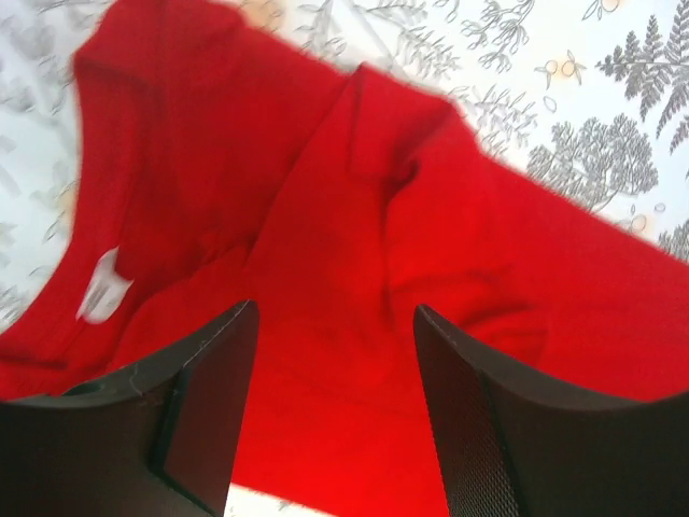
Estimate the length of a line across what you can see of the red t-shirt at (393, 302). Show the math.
True size ~ 34.8 cm
Endpoints: (79, 190), (658, 397)
Size in pixels = sqrt((658 - 79)**2 + (397 - 190)**2) = 615 px
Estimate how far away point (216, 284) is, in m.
0.211
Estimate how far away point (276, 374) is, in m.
0.227
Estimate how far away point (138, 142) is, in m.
0.186
